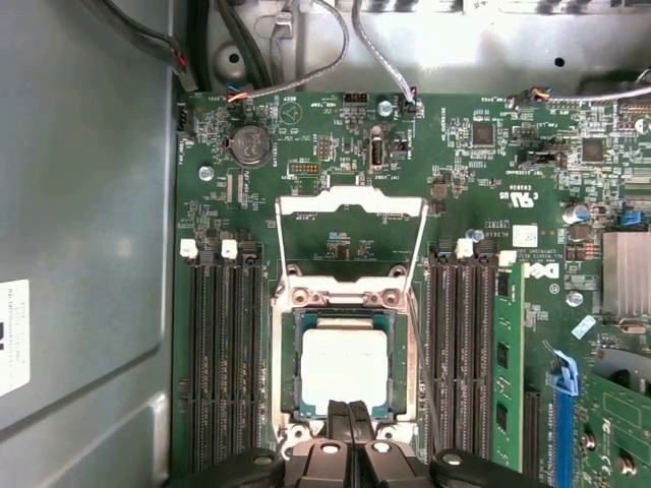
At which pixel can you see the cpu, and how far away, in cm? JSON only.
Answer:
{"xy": [344, 369], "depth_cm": 20.2}

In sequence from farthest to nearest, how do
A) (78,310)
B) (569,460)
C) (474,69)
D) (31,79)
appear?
1. (474,69)
2. (569,460)
3. (78,310)
4. (31,79)

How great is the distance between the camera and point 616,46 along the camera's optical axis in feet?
0.738

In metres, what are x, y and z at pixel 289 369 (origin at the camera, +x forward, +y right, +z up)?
(0.210, -0.019, -0.063)

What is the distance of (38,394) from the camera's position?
118 millimetres

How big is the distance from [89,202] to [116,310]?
0.150ft

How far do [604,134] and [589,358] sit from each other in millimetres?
118

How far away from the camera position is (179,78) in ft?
0.695

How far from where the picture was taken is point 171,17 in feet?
0.675

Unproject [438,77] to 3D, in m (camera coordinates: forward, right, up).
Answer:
(0.227, 0.064, 0.097)

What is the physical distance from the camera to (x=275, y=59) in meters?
0.229

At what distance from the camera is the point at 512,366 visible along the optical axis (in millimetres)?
184

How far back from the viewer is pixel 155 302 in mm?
198

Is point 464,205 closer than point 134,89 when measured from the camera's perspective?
No

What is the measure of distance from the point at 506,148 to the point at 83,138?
0.194 metres

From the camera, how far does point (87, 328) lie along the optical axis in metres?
0.142

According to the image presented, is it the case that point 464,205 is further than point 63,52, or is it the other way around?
point 464,205

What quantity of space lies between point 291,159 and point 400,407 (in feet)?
0.467
